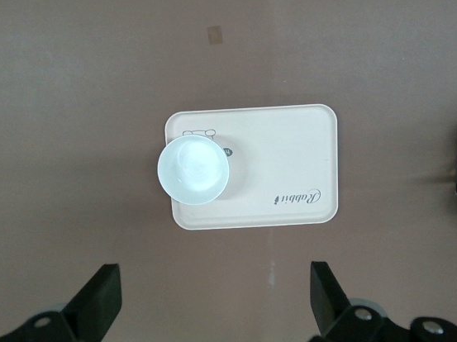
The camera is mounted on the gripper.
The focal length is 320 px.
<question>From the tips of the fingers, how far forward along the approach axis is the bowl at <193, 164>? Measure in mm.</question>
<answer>~407 millimetres</answer>
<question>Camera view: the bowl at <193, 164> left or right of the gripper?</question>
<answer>left</answer>
